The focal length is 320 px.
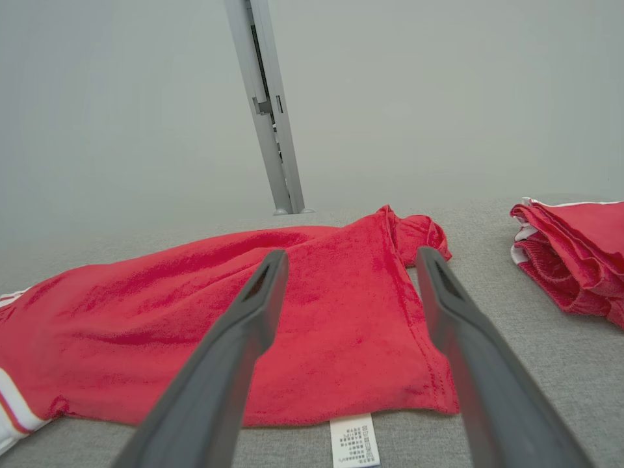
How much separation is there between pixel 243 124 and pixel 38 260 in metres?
0.44

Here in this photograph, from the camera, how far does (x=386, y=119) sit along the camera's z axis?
67.1 cm

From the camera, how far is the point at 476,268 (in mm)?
291

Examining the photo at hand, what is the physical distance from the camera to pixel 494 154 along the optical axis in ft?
2.23

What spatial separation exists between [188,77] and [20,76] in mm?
387

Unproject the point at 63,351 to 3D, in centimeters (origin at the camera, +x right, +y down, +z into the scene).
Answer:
(-18.9, 9.0, 25.3)

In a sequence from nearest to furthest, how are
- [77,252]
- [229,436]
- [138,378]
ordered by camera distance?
1. [229,436]
2. [138,378]
3. [77,252]

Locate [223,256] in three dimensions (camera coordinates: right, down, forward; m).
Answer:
(-0.089, 0.023, 0.334)

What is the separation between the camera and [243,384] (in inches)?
2.83

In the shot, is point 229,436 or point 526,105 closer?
point 229,436

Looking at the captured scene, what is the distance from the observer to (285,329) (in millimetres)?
247

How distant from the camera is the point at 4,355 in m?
0.28

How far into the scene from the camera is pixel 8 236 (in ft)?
3.12

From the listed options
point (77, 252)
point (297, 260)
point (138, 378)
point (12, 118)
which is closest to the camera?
point (138, 378)

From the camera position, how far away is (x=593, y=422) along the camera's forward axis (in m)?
0.17

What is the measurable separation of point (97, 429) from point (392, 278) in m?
0.24

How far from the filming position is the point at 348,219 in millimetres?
428

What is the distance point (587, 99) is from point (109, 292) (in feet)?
2.87

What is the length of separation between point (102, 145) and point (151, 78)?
0.21 m

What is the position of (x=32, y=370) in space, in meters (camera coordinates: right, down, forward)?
(-0.215, 0.105, 0.256)

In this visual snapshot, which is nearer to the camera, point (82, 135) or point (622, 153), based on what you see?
point (622, 153)

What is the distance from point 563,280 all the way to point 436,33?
0.55m

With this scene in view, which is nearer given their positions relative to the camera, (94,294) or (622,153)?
(94,294)
